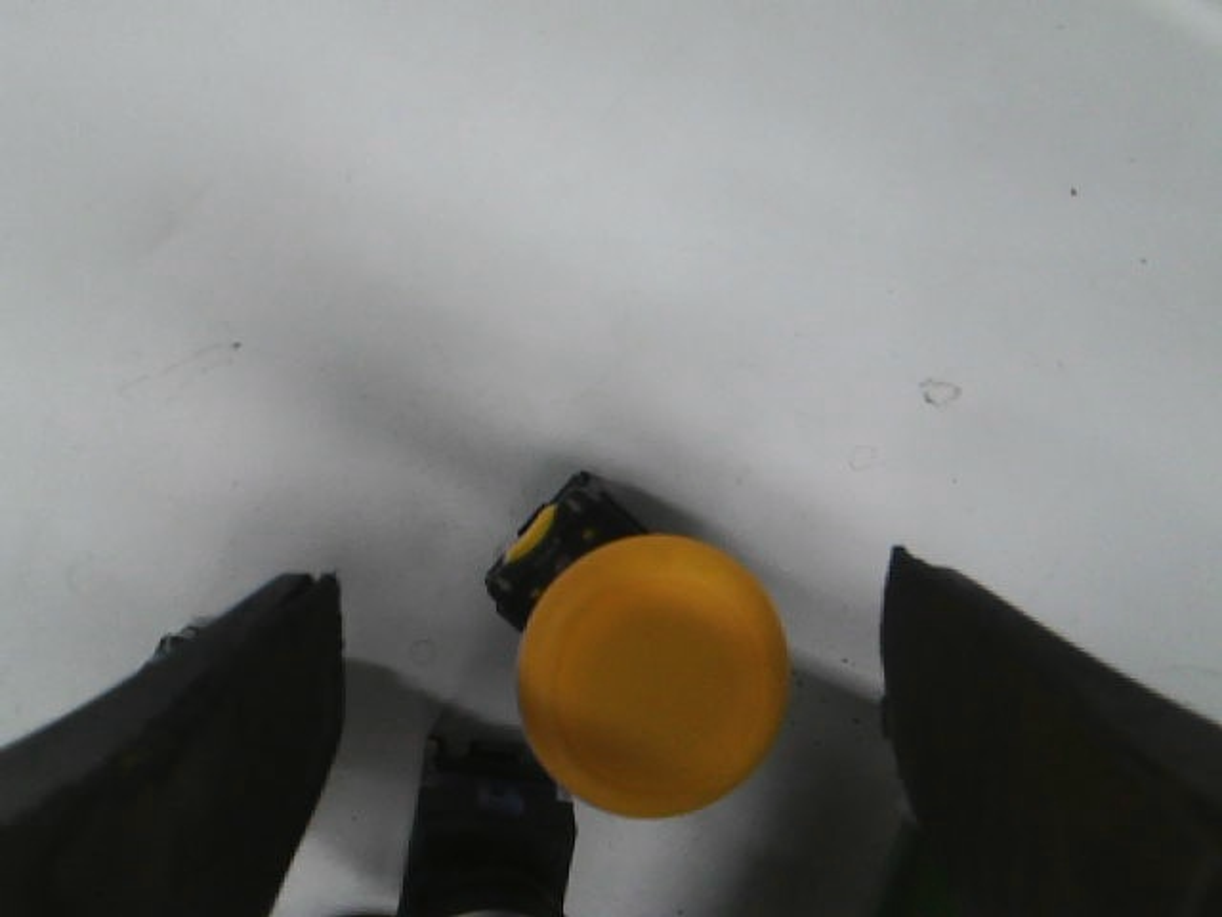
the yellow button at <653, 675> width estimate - 0.039 m
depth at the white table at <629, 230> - 0.204 m
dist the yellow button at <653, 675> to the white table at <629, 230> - 0.106 m
